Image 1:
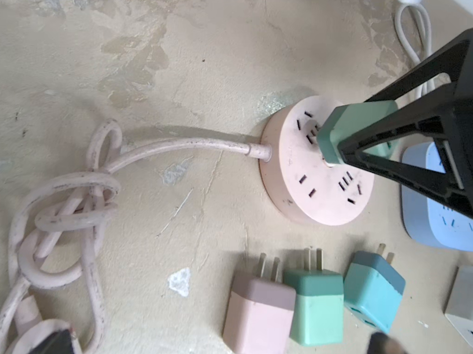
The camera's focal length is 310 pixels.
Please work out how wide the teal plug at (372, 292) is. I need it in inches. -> 1.9
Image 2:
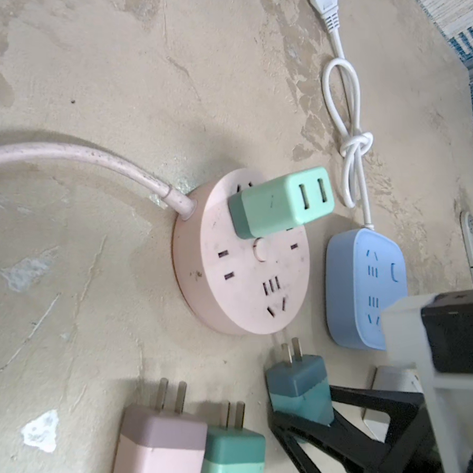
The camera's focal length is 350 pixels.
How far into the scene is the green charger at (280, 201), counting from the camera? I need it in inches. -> 7.2
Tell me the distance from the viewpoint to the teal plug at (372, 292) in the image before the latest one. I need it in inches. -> 9.9
